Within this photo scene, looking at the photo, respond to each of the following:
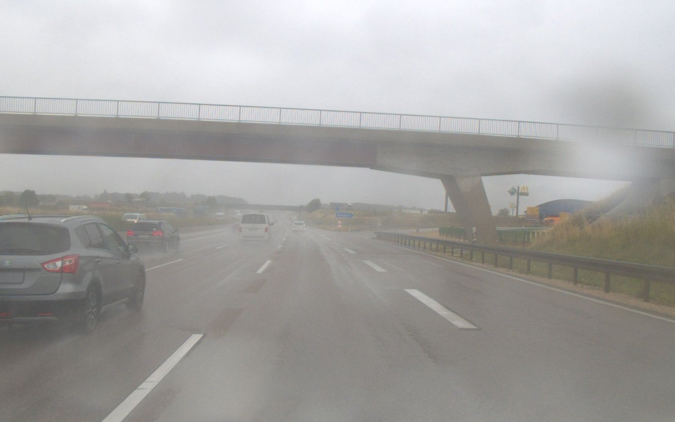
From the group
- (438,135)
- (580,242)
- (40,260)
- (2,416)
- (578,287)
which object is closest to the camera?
(2,416)

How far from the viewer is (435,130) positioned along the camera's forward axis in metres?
43.1

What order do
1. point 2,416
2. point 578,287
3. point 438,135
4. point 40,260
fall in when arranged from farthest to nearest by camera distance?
point 438,135, point 578,287, point 40,260, point 2,416

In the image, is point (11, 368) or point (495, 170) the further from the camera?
point (495, 170)

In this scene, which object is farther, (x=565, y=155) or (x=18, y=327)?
(x=565, y=155)

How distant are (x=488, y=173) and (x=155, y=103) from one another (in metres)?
21.5

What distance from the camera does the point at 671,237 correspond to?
74.7 ft

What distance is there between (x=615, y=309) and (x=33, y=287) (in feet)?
33.4

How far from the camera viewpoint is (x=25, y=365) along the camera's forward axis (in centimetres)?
687

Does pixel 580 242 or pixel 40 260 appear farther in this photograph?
pixel 580 242

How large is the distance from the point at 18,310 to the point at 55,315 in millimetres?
614

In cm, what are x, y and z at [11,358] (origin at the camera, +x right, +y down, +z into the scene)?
(-322, 139, 673)

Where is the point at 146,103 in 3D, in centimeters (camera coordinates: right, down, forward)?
(-1168, -627, 4199)

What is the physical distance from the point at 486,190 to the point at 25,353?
3963 centimetres

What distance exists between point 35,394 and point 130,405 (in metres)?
1.60

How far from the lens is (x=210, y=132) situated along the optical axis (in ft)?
138

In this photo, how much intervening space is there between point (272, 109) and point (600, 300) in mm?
30546

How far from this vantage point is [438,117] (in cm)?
4304

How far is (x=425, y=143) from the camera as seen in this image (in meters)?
42.8

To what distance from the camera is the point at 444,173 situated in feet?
145

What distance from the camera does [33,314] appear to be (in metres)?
6.94

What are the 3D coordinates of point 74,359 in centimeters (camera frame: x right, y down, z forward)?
(-285, 153, 742)

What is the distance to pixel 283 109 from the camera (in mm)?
42403
